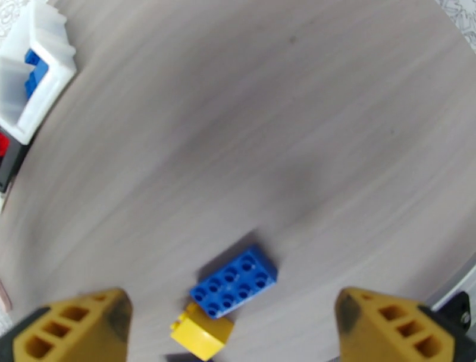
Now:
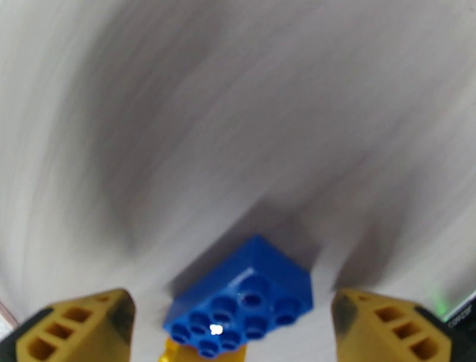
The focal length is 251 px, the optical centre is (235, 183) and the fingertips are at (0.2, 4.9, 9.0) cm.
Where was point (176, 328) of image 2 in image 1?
[198, 290]
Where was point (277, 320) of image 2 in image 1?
[256, 284]
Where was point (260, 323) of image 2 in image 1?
[247, 286]
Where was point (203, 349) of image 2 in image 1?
[210, 308]
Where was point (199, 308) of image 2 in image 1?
[217, 275]
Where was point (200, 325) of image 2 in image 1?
[215, 284]
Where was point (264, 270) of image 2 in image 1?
[254, 255]
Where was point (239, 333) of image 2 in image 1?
[234, 295]
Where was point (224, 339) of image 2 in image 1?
[225, 298]
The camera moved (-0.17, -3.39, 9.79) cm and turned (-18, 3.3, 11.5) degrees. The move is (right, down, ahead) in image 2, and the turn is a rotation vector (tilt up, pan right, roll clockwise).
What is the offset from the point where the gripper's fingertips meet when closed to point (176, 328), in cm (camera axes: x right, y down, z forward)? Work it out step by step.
In image 1: (198, 290)
Lens distortion: small
Corrected for the turn = (198, 290) rotated by (18, -3.3, -11.5) degrees = (200, 212)
Shift in y = 212 - 328 = -116 px
Pixels from centre = 212 - 183 = 29 px
Depth = (focal length * move down - pixels from centre * move ahead) / shift = (251 * (-3.39) - 29 * 9.79) / (-116) = (-850.89 - 283.91) / (-116) = -1134.8 / (-116) = 9.8 cm
Right of the camera ≈ -2.7 cm
Down from the camera ≈ 6.8 cm
From the fingertips = (right, down, depth) - fingertips = (-2.7, 6.8, 9.8) - (0.2, 4.9, 9.0) = (-2.9, 1.9, 0.8) cm
Between the fingers? no
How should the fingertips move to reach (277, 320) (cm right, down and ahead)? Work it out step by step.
In image 1: (256, 284)
Lens distortion: small
Corrected for the turn = (256, 284) rotated by (18, -3.3, -11.5) degrees = (251, 196)
Shift in y = 196 - 320 = -124 px
Pixels from centre = 196 - 183 = 13 px
Depth = (focal length * move down - pixels from centre * move ahead) / shift = (251 * (-3.39) - 13 * 9.79) / (-124) = (-850.89 - 127.27) / (-124) = -978.16 / (-124) = 7.9 cm
Right of the camera ≈ 1.5 cm
Down from the camera ≈ 5.0 cm
From the fingertips = (right, down, depth) - fingertips = (1.5, 5.0, 7.9) - (0.2, 4.9, 9.0) = (1.3, 0.1, -1.1) cm
Between the fingers? yes
